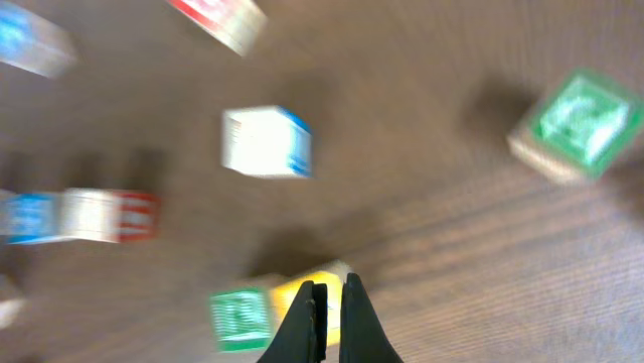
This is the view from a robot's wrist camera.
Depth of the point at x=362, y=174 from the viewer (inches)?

7

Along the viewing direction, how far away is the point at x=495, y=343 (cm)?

16

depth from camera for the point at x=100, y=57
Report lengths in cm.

24

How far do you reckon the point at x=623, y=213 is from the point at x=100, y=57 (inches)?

13

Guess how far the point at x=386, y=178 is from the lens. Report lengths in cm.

17

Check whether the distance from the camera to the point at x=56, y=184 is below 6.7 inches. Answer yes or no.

no

